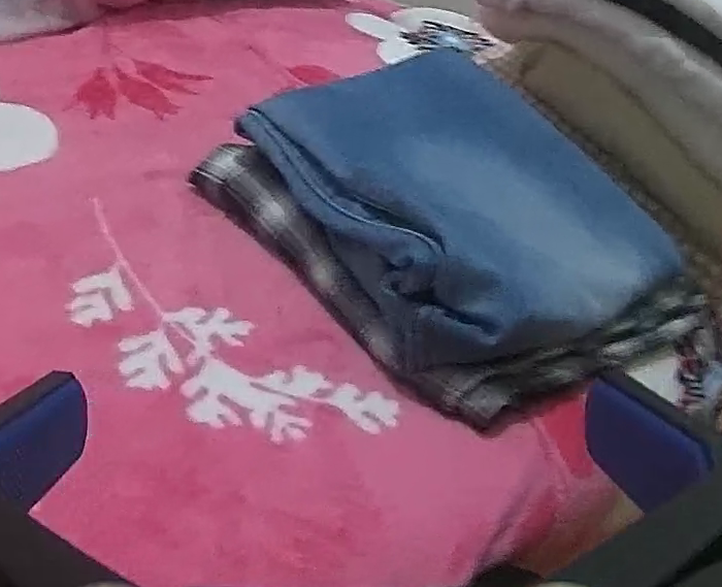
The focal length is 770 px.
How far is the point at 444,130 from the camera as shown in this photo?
1.627 feet

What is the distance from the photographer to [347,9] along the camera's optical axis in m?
0.891

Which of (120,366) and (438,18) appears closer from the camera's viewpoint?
(120,366)

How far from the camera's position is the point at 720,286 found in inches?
21.00

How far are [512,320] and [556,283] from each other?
6.5 centimetres

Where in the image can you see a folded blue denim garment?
(464, 196)

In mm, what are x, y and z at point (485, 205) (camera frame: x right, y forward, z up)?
(72, 443, 50)

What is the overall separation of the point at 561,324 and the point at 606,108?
23.1 cm

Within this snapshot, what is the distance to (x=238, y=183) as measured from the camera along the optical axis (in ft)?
1.555

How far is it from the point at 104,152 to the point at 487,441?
1.082ft

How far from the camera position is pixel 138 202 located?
0.474 m

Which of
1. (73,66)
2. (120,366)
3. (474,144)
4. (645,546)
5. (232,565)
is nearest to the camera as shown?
(645,546)

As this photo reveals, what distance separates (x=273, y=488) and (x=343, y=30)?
0.627m

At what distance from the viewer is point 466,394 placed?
1.219ft

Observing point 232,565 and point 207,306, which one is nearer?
point 232,565

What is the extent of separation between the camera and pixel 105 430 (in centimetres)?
32.4

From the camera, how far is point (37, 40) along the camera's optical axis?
630 mm

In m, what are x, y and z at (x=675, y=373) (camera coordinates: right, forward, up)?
(0.205, 0.478, -0.056)
